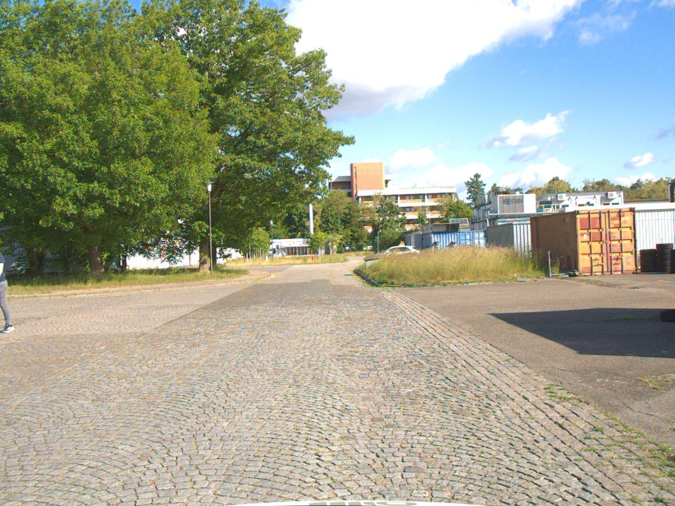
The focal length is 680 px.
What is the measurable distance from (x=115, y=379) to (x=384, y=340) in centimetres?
470

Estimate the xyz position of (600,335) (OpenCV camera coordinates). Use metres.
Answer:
(4.18, 1.26, 10.93)

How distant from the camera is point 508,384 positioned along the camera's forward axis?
7.82 metres

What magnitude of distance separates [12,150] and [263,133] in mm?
18566

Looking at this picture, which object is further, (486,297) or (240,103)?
(240,103)

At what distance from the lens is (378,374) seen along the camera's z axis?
8.52m

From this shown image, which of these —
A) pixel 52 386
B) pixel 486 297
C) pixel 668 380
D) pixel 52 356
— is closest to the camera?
pixel 668 380

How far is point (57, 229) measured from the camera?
31718mm

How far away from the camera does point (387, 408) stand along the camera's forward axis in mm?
6704

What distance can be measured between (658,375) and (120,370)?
6741mm

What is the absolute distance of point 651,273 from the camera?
27.5 meters

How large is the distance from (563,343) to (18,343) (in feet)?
31.3

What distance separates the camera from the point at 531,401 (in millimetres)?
7027

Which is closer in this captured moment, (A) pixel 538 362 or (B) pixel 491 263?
(A) pixel 538 362

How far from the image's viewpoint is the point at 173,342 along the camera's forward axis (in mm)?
11895

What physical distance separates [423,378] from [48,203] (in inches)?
1055

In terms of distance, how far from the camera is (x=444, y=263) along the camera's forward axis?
28.3m

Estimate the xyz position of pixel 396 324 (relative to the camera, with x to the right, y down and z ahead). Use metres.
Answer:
(1.22, 1.41, 14.04)

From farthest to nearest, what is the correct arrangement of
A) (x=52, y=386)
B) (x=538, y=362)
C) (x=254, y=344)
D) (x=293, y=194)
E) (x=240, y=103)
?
(x=293, y=194) → (x=240, y=103) → (x=254, y=344) → (x=538, y=362) → (x=52, y=386)

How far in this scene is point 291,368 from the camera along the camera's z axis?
8.98m

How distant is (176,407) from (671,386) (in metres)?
5.11

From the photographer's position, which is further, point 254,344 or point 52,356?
point 254,344

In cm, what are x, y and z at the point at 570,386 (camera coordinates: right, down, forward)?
(258, 141, 759)
